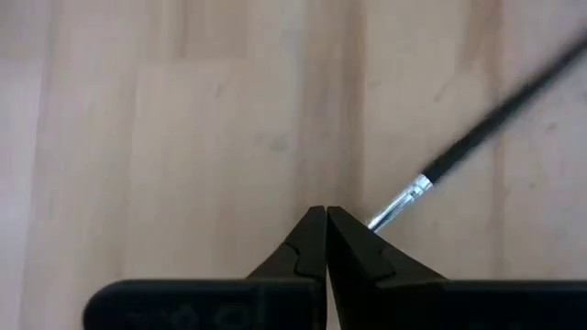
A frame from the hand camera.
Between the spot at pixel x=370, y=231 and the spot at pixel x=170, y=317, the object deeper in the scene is the spot at pixel x=370, y=231.
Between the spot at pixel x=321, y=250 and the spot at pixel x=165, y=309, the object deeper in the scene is the spot at pixel x=321, y=250.
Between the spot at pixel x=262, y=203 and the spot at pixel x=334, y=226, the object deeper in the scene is the spot at pixel x=262, y=203.
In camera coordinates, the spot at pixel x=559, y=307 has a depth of 4cm.
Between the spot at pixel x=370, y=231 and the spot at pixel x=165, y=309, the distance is 6cm.
